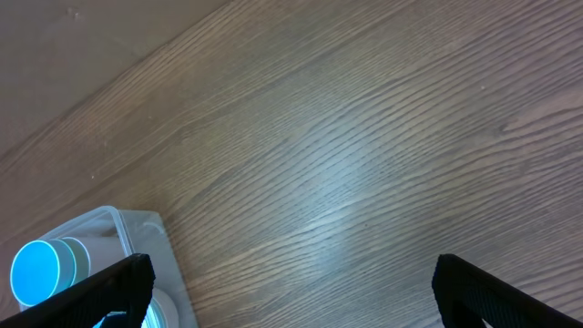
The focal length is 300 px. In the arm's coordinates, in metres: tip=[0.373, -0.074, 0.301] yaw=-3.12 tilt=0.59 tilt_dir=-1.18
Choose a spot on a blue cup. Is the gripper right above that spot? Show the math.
Blue cup: at (43, 270)
Going straight down, the gripper lands at: (345, 215)
Offset right in the picture ~ -0.361 m
Offset up in the picture ~ -0.067 m
Picture right, in the arm's axes = (cos(yaw), sin(yaw)) = (cos(-3.12), sin(-3.12)) = (-1.000, -0.022)
Picture up, in the arm's axes = (-sin(yaw), cos(yaw)) = (0.022, -1.000)
Move = offset right * picture right + offset up * picture up = -0.361 * (-1.000, -0.022) + (-0.067) * (0.022, -1.000) = (0.360, 0.075) m
Target = tip + move = (0.373, -0.074) + (0.360, 0.075) = (0.733, 0.001) m
Distance to move = sqrt(0.360**2 + 0.075**2) = 0.368 m
Lined up (within 0.02 m)? 0.368 >= 0.02, so no
